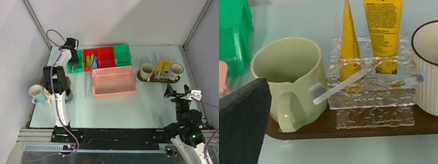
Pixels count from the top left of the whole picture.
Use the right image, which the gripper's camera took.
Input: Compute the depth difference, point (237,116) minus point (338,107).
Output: Around -29.0cm
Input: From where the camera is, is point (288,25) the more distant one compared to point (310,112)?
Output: Yes
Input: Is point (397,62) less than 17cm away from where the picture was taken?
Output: No
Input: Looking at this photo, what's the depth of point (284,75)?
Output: Around 47.8cm
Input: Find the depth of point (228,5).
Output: Around 67.7cm
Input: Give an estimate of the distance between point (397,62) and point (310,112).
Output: Around 12.6cm
